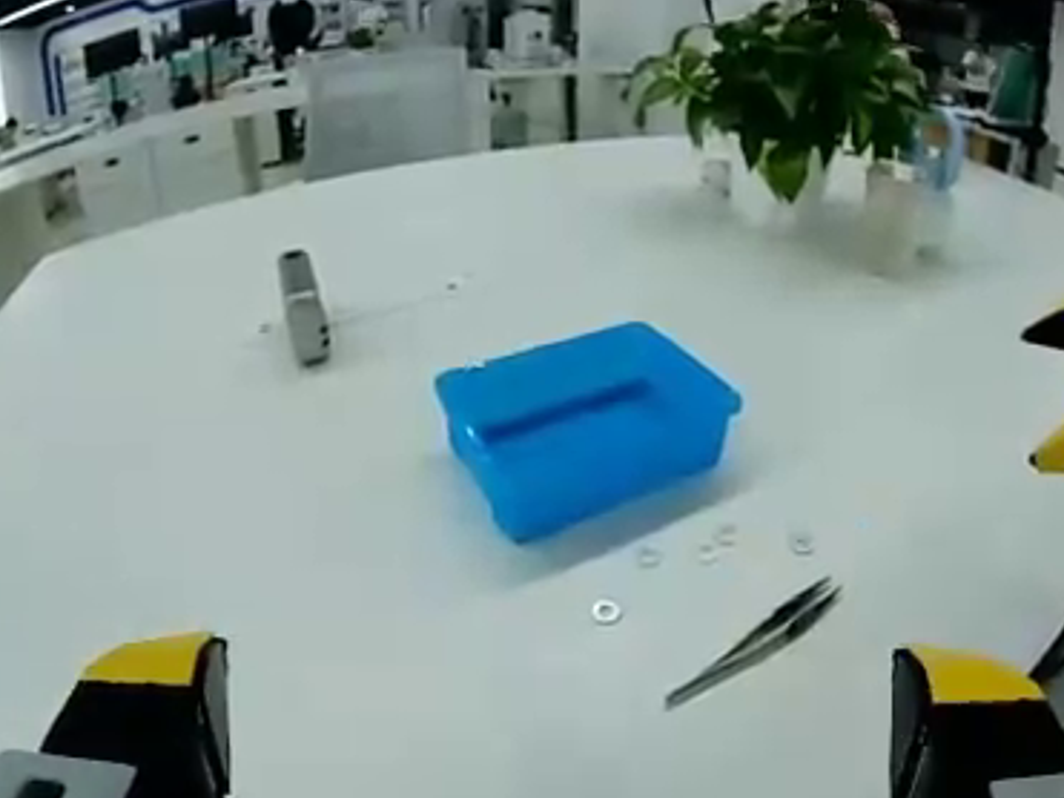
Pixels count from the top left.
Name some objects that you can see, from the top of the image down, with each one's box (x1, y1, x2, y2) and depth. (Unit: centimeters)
gray metal object: [278, 250, 330, 367], 47.6 cm
blue plastic box: [436, 321, 743, 543], 42.4 cm
metal tweezers: [665, 577, 843, 709], 29.6 cm

